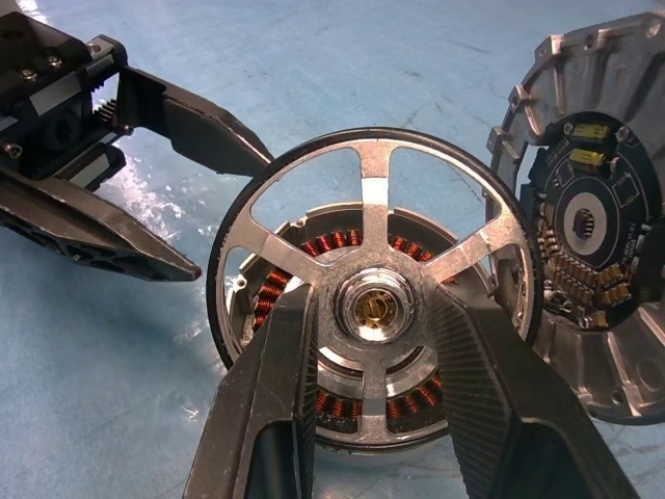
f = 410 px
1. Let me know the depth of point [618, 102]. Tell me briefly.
Depth: 9.3 cm.
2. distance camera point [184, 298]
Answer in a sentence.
It's 18.7 cm away.
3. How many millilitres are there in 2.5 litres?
There are 2,500 millilitres in 2.5 litres.
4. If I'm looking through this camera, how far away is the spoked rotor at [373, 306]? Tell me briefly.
Maybe 9.9 cm.
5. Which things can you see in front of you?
I can see a spoked metal wheel, a ring of copper windings, a metal housing with a round circuit board, and dark gripper fingers, all over a blue surface.
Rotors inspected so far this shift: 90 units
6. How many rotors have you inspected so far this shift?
90 units.
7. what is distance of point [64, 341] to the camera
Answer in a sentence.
Its depth is about 17.6 cm.
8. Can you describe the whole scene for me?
What looks like a motor or actuator is in pieces over a worn blue surface. My two dark gripper fingers reach up from the bottom to a spoked metal wheel, with copper windings visible behind it. Another dark gripper reaches in from the left, and a ribbed metal housing holding a circuit board is on the right.
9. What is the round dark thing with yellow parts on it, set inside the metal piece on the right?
It is a round circuit board with electronic components on it.
